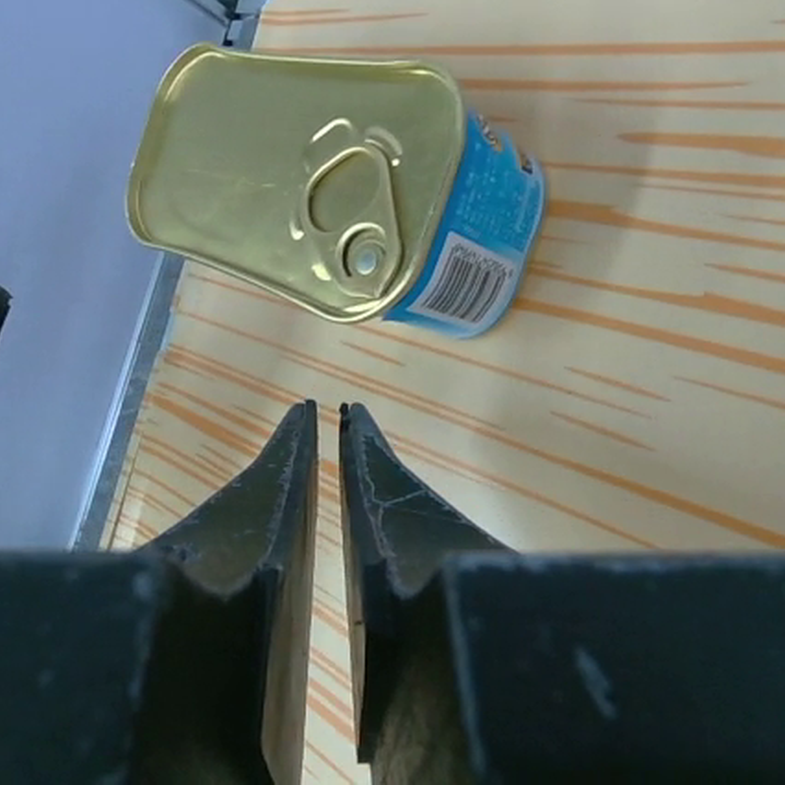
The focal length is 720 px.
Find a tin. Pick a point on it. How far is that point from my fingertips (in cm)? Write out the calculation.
Where the fingertips would meet: at (326, 426), depth ≈ 14.9 cm
Tin: at (341, 185), depth ≈ 15.3 cm
Ahead = object depth - fingertip depth = 15.3 - 14.9 = 0.4 cm
Right of the fingertips ≈ 0.3 cm
Down from the fingertips ≈ -5.1 cm
Straight-line distance = sqrt(ahead^2 + right^2 + down^2) = sqrt(0.4^2 + 0.3^2 + (-5.1)^2) = 5.1 cm
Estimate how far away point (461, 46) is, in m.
0.194
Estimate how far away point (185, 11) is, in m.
0.772
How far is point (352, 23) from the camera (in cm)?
22.0
